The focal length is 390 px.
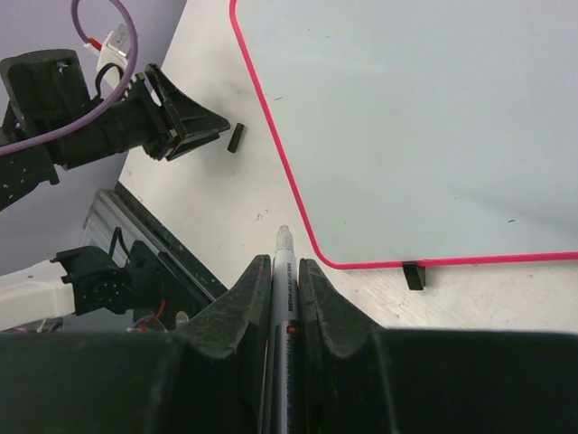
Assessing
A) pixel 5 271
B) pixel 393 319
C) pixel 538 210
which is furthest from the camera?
pixel 5 271

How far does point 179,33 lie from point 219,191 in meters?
0.316

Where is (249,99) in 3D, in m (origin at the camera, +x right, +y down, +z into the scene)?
(-0.055, -0.166, 0.552)

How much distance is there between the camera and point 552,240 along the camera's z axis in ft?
0.945

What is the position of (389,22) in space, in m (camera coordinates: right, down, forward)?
(0.073, -0.141, 0.282)

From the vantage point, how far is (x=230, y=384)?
0.048 m

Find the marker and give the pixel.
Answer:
(284,271)

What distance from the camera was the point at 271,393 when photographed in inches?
3.58

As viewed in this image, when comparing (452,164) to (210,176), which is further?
(210,176)

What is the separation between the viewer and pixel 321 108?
33.9cm

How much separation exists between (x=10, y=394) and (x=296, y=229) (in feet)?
1.470

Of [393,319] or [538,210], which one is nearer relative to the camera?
[538,210]

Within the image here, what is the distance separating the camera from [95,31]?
664 mm

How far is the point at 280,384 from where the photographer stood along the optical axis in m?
0.091

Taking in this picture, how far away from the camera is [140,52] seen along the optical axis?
2.397 ft

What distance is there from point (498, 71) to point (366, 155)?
0.378ft

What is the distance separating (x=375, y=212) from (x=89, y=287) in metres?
0.378

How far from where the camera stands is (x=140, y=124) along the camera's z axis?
1.507 feet
